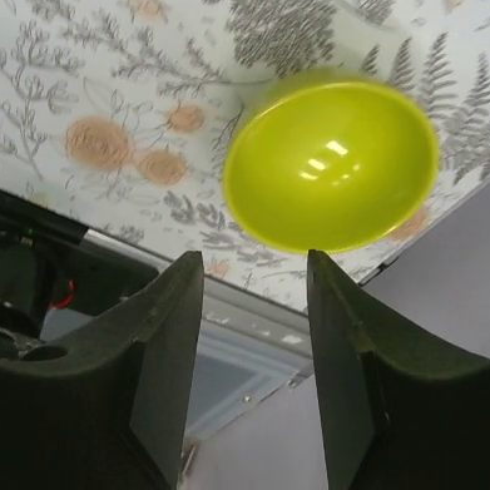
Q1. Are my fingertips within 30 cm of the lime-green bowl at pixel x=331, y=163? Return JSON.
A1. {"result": true}

